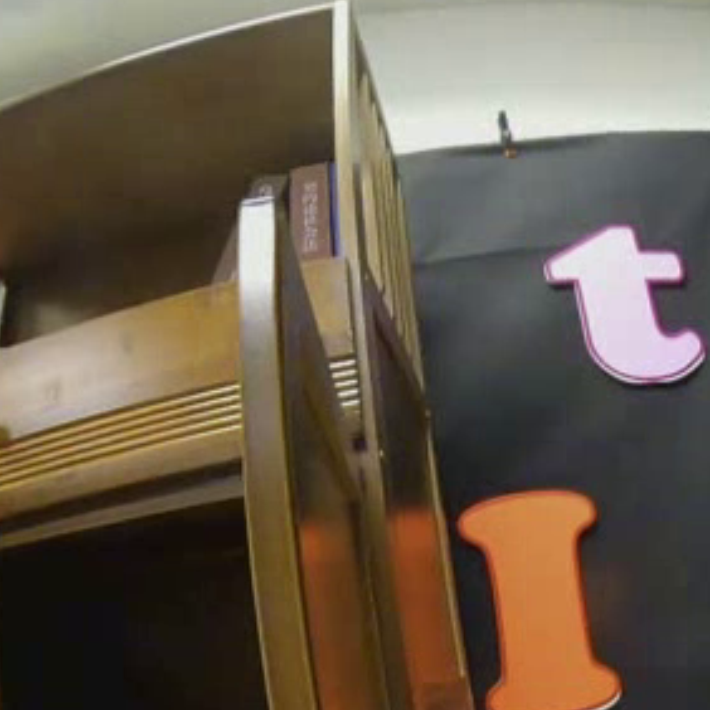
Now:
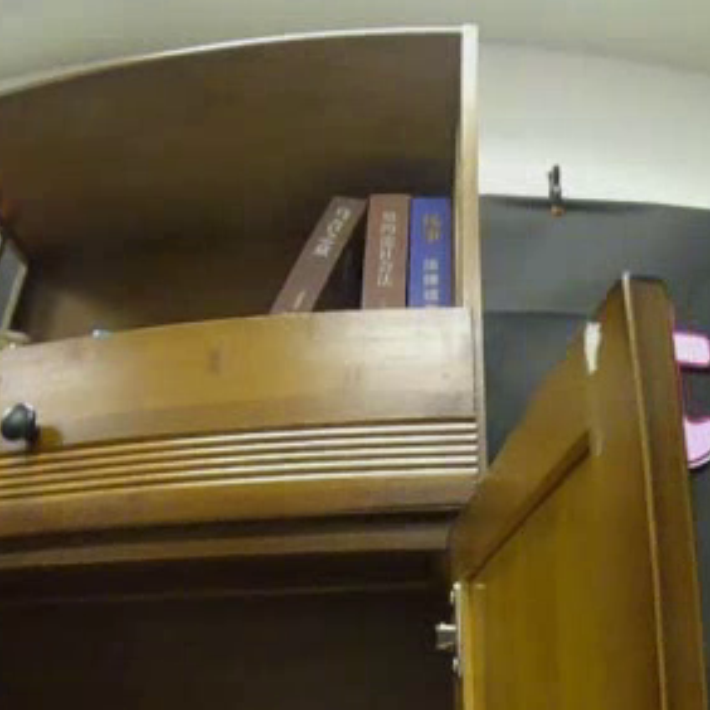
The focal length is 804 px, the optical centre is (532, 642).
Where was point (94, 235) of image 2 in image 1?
[63, 246]
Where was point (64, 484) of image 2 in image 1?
[18, 473]
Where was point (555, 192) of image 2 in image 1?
[505, 137]
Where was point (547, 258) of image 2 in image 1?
[507, 198]
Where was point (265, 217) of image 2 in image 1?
[214, 204]
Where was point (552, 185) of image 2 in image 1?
[502, 130]
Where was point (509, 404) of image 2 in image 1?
[483, 343]
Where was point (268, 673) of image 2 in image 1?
hidden
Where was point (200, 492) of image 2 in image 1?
[126, 461]
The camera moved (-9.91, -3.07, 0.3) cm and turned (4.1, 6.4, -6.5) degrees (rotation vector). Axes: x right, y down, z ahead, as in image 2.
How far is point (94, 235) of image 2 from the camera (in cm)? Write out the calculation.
In image 1: (63, 246)
Lens distortion: too large to triangulate
Estimated depth ≈ 78.9 cm
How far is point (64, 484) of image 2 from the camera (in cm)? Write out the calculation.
In image 1: (18, 473)
Lens distortion: too large to triangulate
Estimated depth ≈ 41.5 cm
